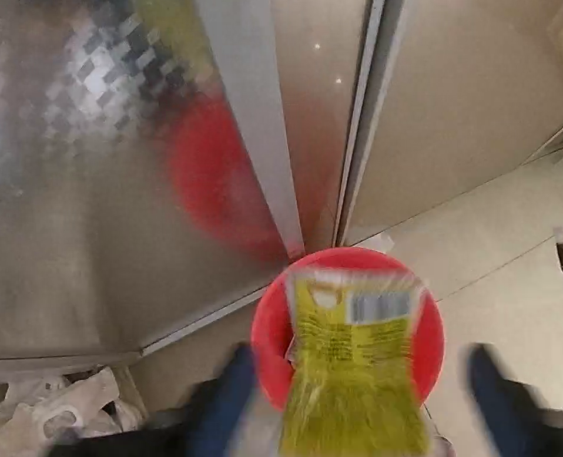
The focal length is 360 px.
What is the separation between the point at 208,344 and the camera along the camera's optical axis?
60.1cm

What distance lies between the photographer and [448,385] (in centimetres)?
52.8

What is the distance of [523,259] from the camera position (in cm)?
57.9

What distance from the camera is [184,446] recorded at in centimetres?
7.0

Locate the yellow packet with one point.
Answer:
(354, 375)

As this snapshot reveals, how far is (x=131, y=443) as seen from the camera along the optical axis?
0.069m

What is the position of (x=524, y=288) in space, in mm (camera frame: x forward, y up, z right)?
(562, -110, 455)

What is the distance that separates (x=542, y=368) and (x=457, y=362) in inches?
7.39

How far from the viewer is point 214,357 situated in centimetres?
59.1

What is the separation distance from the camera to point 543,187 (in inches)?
24.19

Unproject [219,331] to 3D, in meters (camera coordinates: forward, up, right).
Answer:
(0.606, -0.176, -0.113)

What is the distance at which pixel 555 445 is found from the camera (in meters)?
0.050

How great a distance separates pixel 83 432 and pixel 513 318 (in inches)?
29.13
